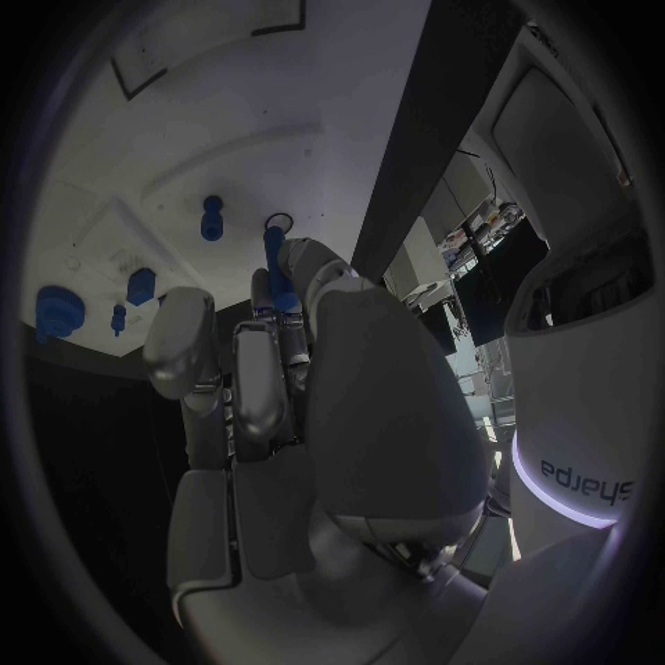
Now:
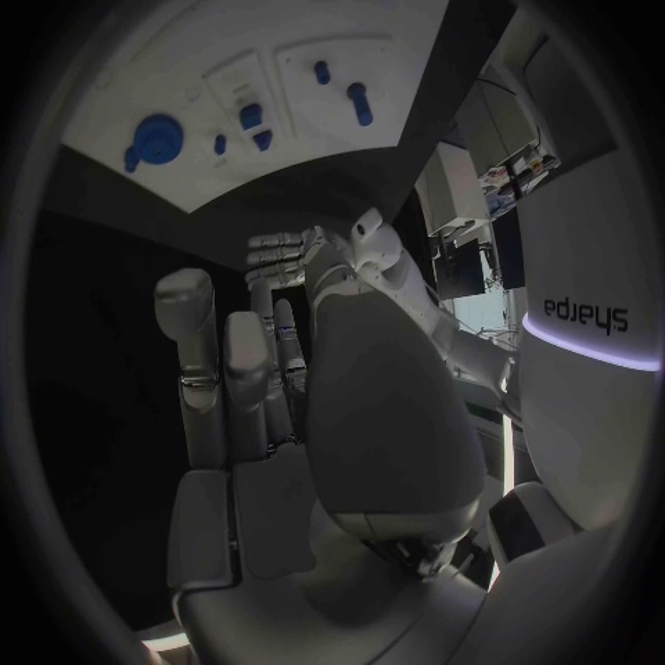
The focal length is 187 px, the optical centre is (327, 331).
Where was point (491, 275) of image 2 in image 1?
[457, 324]
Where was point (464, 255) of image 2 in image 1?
[430, 321]
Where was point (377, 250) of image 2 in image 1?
hidden
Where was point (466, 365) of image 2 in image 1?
hidden
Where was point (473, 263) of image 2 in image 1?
[438, 328]
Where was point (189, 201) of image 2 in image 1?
[116, 349]
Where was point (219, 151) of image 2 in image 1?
[117, 330]
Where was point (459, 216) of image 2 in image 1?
[421, 284]
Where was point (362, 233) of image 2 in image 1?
hidden
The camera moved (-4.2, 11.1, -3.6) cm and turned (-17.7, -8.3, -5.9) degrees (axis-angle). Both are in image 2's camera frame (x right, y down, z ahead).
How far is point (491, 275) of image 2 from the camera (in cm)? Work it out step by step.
Match in image 1: (457, 324)
Lens distortion: too large to triangulate
Estimated depth ≈ 209.8 cm
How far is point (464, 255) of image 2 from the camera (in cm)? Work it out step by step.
Match in image 1: (430, 321)
Lens distortion: too large to triangulate
Estimated depth ≈ 121.3 cm
